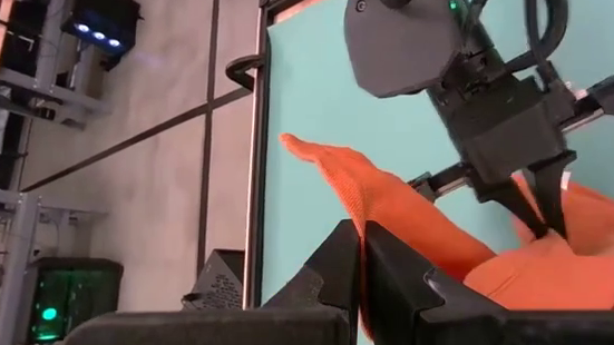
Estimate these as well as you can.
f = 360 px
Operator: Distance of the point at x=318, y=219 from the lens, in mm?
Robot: 563 millimeters
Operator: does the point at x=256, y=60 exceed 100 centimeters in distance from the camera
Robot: no
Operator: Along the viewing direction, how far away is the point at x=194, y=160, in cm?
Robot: 221 centimeters
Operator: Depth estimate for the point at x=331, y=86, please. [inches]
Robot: 24 inches
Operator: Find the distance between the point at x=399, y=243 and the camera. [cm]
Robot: 9 centimeters
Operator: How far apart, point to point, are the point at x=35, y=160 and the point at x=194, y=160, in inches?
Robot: 106 inches
